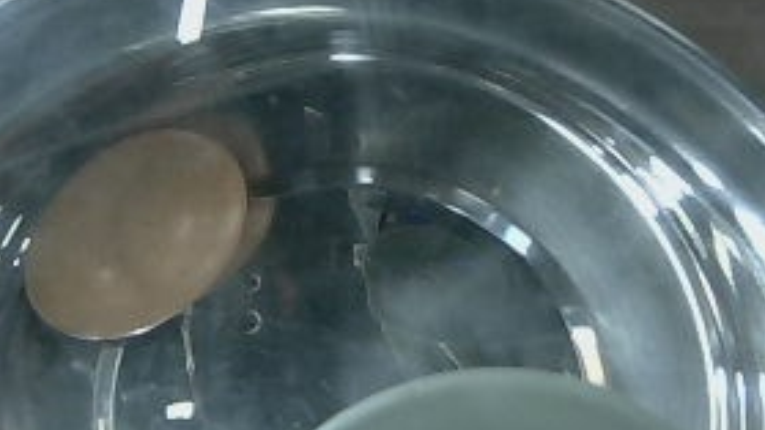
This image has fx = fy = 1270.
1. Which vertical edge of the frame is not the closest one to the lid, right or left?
left
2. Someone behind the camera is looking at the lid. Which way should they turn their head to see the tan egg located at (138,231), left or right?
left
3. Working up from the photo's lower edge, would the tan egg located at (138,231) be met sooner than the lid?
yes
